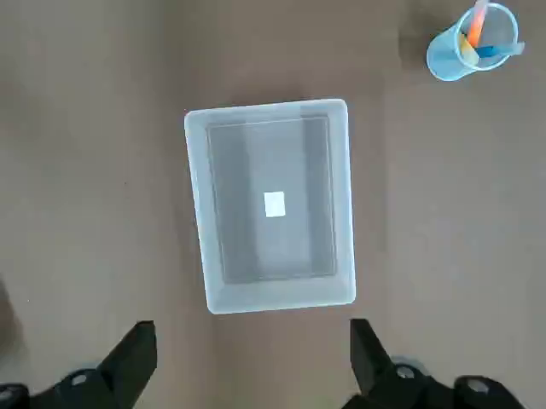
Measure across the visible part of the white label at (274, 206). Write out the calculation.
Actual size ≈ 4.6 cm
Opposite edges: (273, 191), (275, 216)
Size in the image = √((275 − 273)² + (216 − 191)²) = 25 px
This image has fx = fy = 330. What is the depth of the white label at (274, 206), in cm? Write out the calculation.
Depth = focal length × actual size / size in the image = 330 × 4.6 / 25 = 60.7 cm
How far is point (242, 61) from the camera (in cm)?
56.5
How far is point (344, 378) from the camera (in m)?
0.66
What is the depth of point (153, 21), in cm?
55.5
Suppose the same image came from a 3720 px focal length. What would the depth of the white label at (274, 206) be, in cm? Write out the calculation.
Depth = focal length × actual size / size in the image = 3720 × 4.6 / 25 = 684.5 cm
